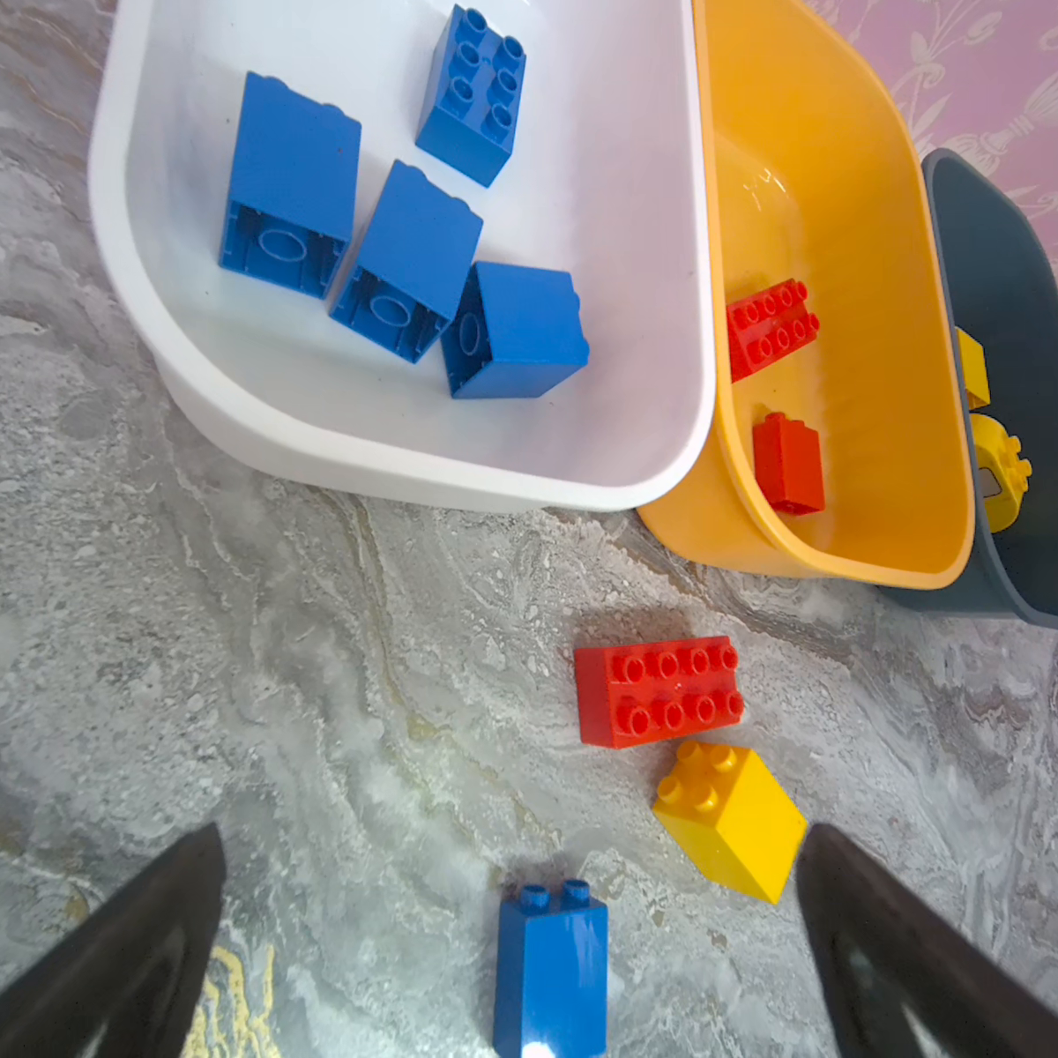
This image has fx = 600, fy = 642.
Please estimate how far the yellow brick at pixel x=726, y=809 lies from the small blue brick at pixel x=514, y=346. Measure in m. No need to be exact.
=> That's roughly 0.16 m.
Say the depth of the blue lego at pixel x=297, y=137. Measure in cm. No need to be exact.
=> It's about 16 cm away.
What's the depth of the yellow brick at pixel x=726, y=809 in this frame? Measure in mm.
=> 203 mm, roughly.
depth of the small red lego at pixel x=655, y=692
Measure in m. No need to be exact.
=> 0.21 m or so.
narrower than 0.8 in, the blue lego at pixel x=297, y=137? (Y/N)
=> N
